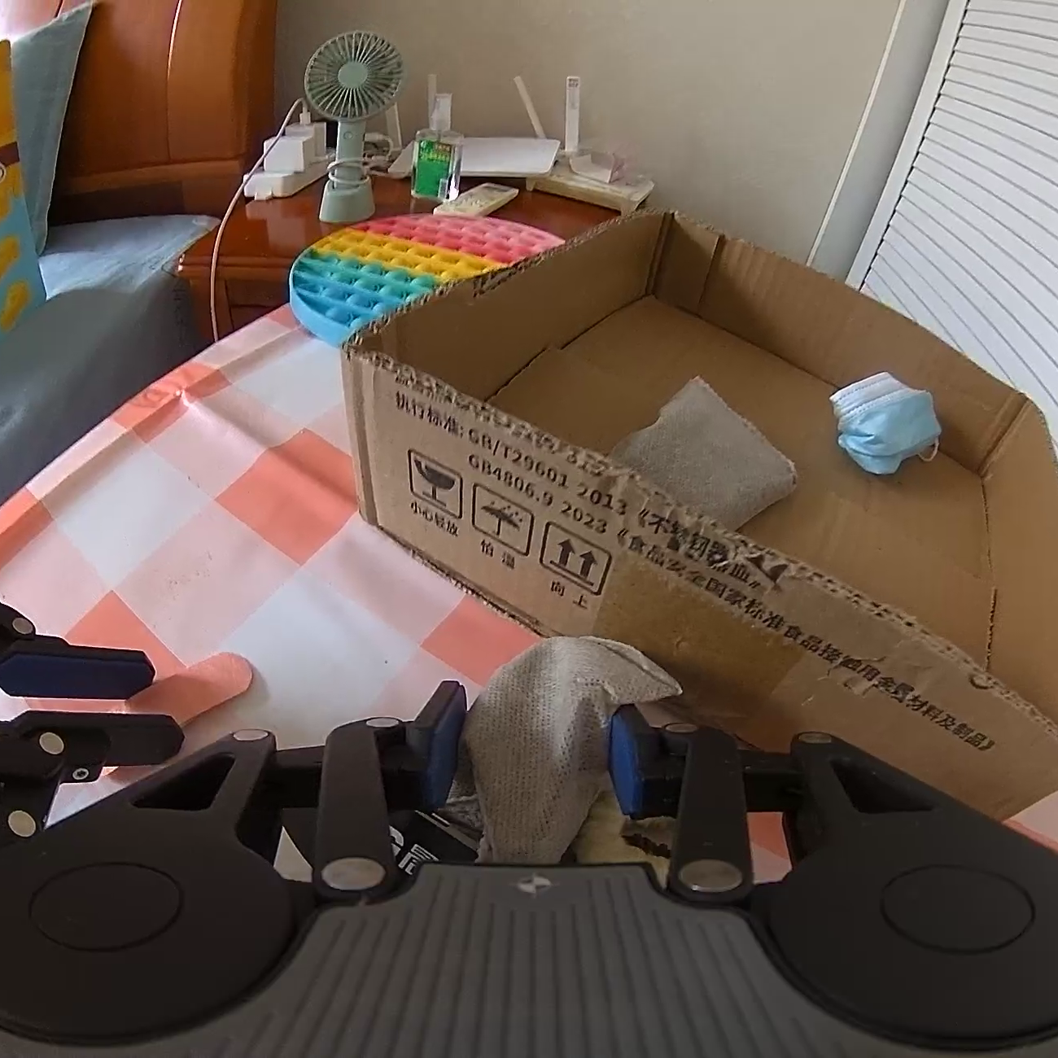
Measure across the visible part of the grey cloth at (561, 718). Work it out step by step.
Actual span ~ 5.2 cm
Endpoints: (482, 830), (616, 641)
Span in the image = sqrt((616 - 482)**2 + (830 - 641)**2) = 232 px
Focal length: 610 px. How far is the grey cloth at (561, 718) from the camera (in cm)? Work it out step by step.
Distance from the camera = focal length * actual span / span in the image = 610 * 5.2 / 232 = 13.7 cm
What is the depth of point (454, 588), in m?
0.215
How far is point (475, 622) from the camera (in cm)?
20.7
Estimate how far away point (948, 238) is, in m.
0.520
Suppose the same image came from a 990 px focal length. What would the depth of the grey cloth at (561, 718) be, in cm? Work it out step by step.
Distance from the camera = focal length * actual span / span in the image = 990 * 5.2 / 232 = 22.2 cm
